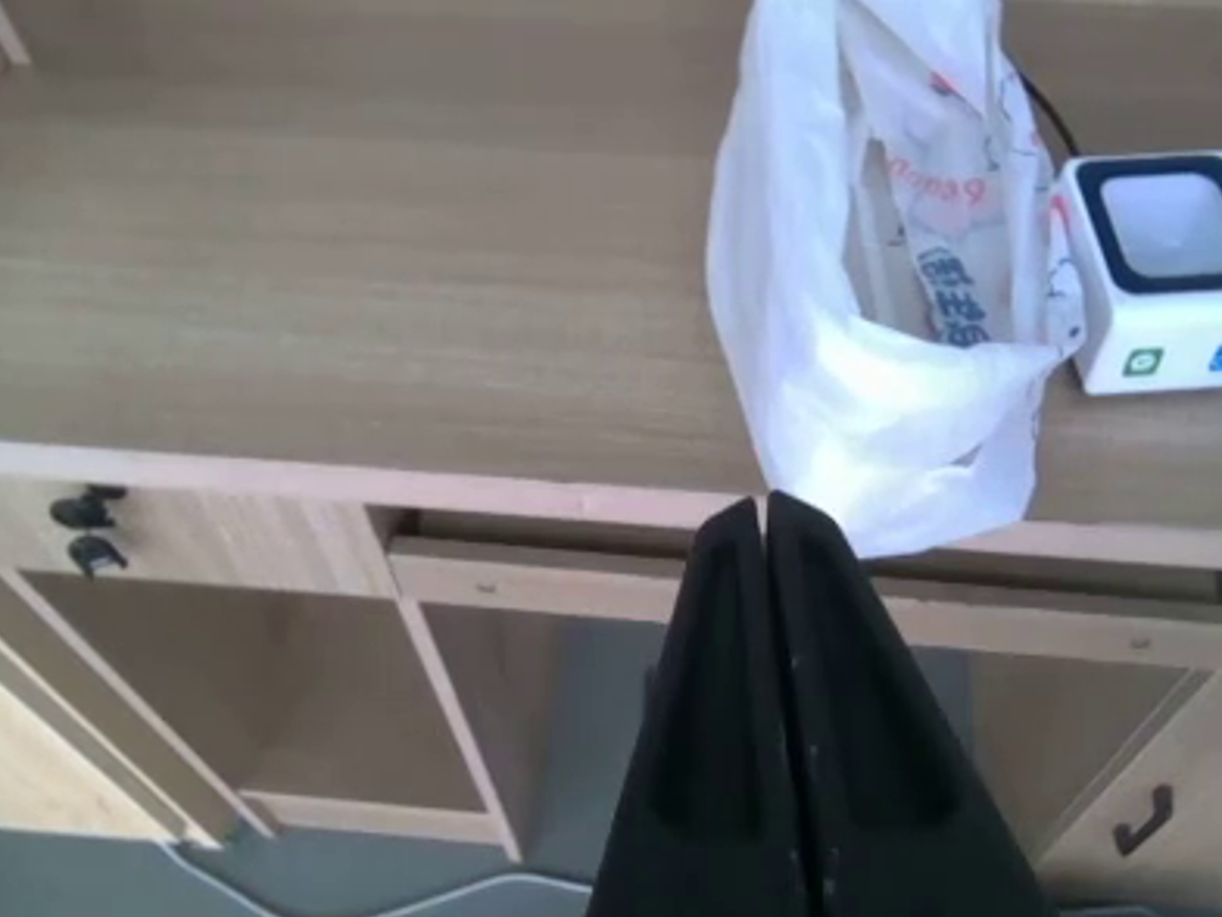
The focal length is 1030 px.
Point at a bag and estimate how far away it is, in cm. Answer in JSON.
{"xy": [893, 276], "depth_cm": 57.5}
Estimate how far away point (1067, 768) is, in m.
0.90
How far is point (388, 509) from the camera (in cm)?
60.1
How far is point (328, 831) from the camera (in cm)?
118.9
